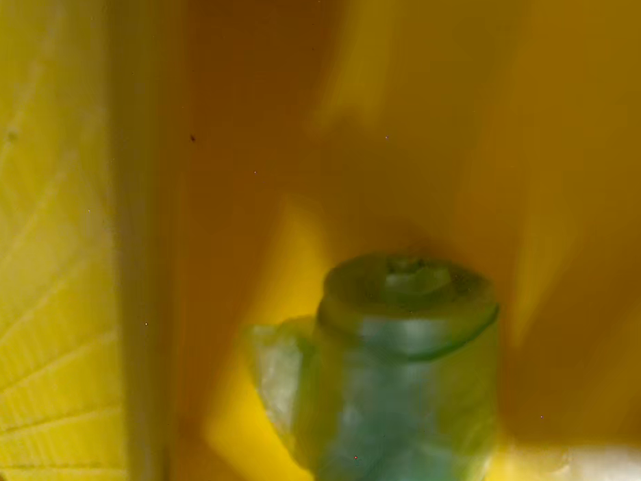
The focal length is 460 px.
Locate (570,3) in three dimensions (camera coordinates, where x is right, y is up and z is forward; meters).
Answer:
(0.041, 0.035, 0.074)

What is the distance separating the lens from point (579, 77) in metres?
0.075

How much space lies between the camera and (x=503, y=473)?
0.327 feet

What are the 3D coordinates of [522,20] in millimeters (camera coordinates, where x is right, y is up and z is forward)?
(35, 35, 79)

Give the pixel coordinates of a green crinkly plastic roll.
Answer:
[409,385]

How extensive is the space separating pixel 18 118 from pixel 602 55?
8.9cm

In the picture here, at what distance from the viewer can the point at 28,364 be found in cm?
10.7

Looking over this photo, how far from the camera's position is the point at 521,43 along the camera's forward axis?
8.0 centimetres

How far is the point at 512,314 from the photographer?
0.091 meters

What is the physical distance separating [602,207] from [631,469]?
0.162 ft

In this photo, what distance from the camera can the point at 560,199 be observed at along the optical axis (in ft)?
0.266

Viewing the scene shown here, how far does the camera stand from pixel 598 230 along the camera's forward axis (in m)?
0.078

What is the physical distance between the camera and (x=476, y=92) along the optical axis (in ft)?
0.285
